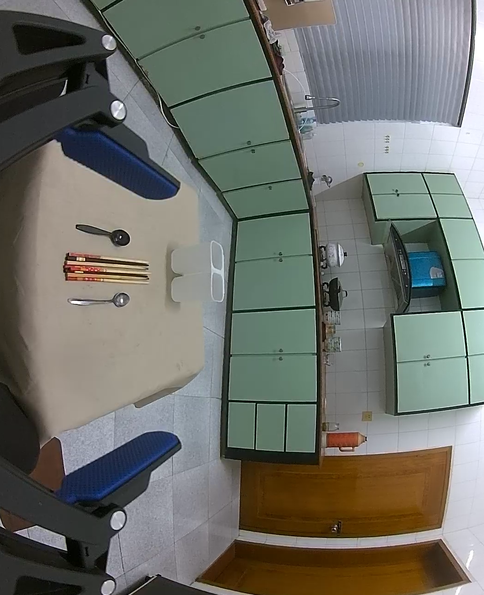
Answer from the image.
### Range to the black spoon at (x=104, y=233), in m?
0.50 metres

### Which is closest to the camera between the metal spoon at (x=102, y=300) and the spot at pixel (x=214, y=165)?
The metal spoon at (x=102, y=300)

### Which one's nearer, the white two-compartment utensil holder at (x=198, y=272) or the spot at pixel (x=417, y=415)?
The white two-compartment utensil holder at (x=198, y=272)

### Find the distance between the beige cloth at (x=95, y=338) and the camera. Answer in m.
0.47 metres

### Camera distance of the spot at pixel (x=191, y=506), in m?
1.48 metres

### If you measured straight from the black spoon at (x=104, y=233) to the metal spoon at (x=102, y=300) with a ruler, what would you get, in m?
0.13 metres

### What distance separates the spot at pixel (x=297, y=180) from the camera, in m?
2.14 metres

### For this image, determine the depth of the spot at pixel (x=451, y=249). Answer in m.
2.00 metres

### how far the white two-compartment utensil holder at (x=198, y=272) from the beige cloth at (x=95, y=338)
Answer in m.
0.32 metres

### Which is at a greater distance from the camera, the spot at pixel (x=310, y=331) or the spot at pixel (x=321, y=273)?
The spot at pixel (x=321, y=273)

